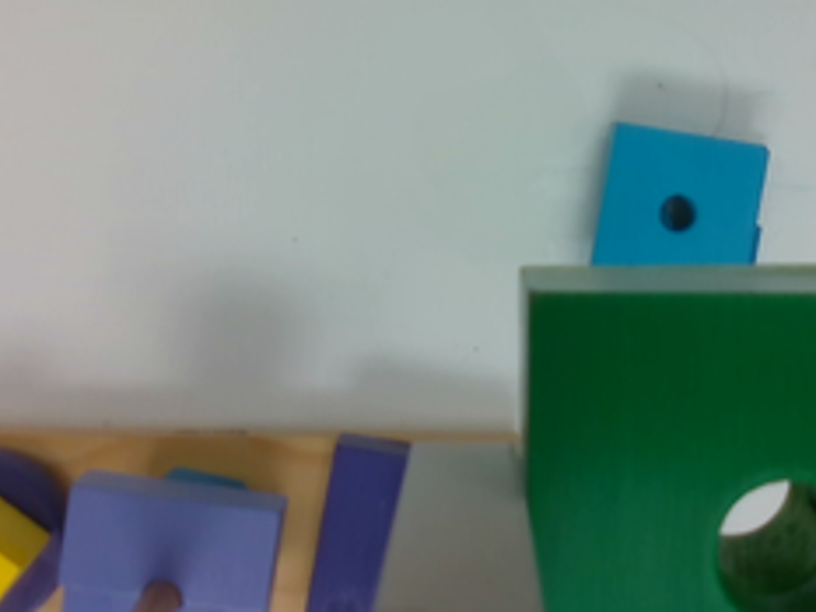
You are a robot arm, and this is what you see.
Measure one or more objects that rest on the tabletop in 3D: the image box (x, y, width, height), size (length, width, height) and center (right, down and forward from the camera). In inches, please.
- blue block with hole: [592, 122, 178, 144], [2.7, 2.4, 1.0], [4.7, -1.8, 18.4] in

